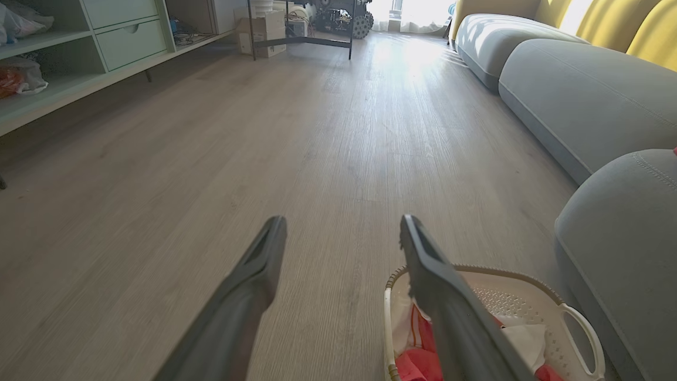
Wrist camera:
What's the length of the vector from pixel [500, 114] to pixel [96, 211], in inches? Reply in plain English.
=> Somewhere around 69.6in.
What's the length of the vector from pixel [293, 86] to pixel [92, 377], in inches? Reply in plain English.
=> Somewhere around 61.1in.
What's the length of the vector from pixel [88, 65] to pixel [121, 103], in inches? Reply in plain English.
=> Somewhere around 11.6in.
